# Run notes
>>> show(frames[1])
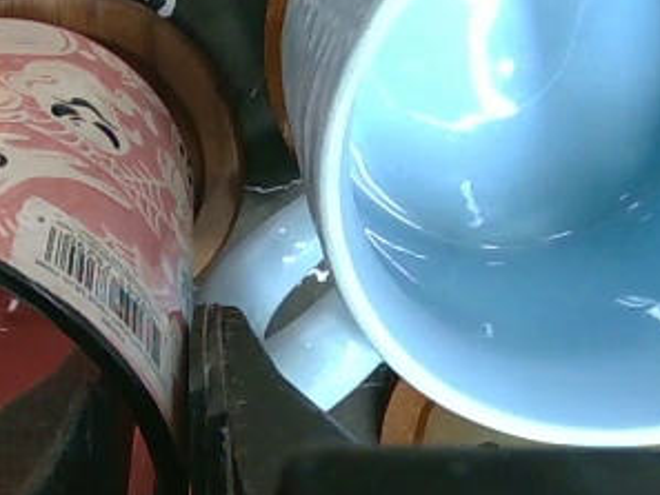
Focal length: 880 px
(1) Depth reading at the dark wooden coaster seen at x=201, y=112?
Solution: Around 8in
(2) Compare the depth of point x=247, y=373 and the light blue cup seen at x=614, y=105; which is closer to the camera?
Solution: Point x=247, y=373
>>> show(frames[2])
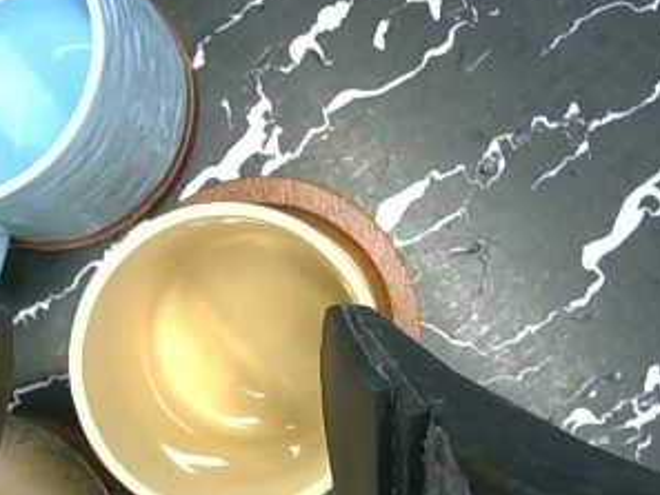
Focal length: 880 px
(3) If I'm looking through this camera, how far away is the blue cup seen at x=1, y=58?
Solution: Around 12in
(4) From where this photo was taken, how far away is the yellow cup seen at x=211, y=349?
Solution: Around 12in
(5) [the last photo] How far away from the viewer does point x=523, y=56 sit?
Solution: Around 13in
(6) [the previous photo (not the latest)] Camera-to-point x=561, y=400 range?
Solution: Around 6in
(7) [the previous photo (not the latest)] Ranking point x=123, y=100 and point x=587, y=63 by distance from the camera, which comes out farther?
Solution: Point x=587, y=63
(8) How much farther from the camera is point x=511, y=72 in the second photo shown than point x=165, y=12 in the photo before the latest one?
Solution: 5in
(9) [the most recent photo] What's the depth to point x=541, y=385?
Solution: Around 13in
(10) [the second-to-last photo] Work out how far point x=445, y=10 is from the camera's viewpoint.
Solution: Around 8in
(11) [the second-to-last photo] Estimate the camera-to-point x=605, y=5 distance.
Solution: Around 8in
